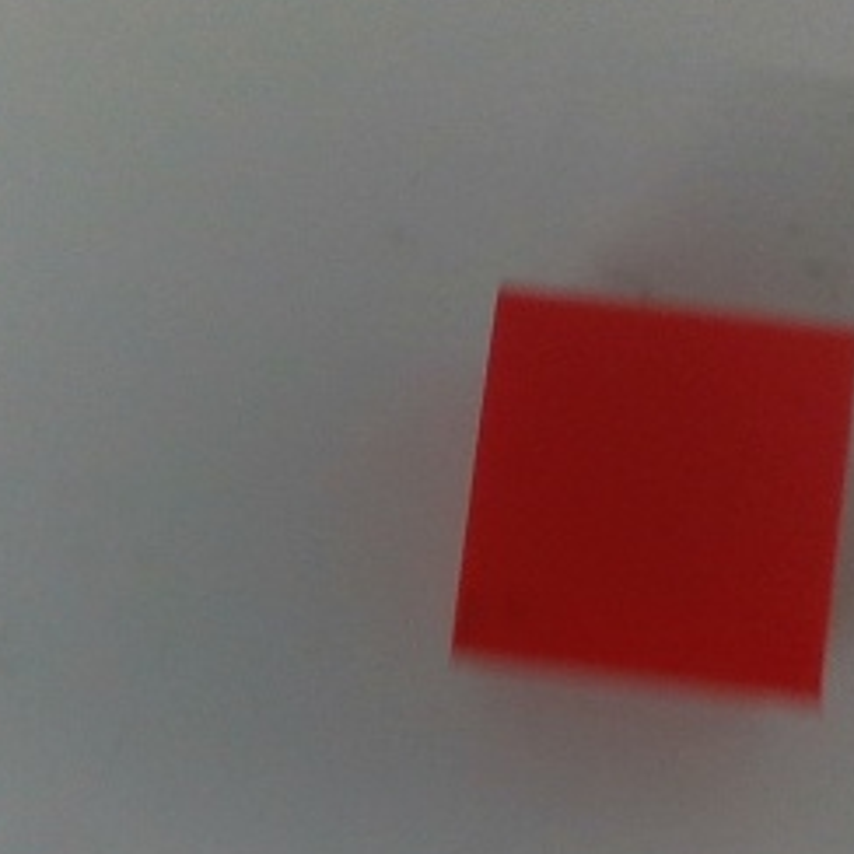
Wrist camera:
How broad is the red cube at 670,414? Use m.
0.048
What's the camera depth reading for the red cube at 670,414? Use m.
0.208
